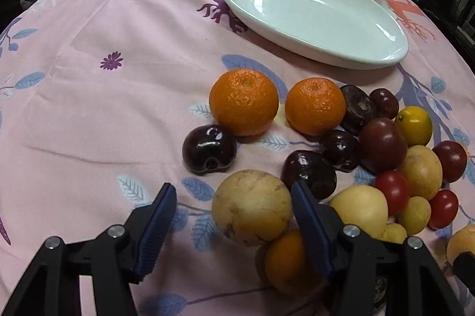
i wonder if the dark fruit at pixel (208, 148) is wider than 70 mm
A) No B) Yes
A)
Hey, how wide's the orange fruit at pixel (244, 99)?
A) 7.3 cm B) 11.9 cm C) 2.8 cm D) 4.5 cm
D)
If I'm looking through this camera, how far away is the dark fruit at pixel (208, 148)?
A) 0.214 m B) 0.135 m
B)
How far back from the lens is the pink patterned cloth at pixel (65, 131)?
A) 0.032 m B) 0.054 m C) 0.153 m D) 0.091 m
C)
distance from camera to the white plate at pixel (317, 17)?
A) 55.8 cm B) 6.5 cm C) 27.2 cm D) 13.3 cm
C)
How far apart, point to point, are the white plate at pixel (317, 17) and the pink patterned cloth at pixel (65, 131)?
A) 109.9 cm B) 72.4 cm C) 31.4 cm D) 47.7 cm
C)
